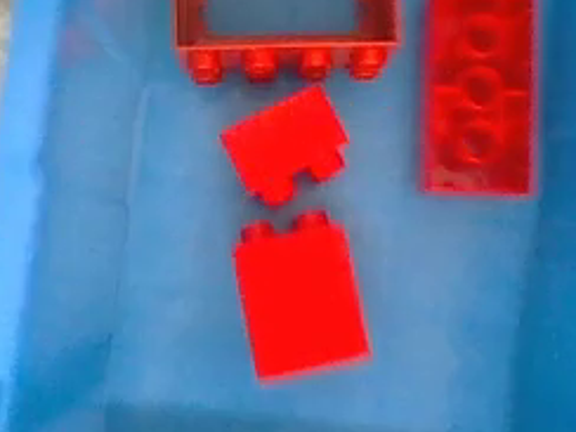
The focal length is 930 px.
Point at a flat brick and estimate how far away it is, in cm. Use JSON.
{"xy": [478, 83], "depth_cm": 28.0}
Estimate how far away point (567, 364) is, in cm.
25.1
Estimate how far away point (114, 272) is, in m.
0.269
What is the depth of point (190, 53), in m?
0.263
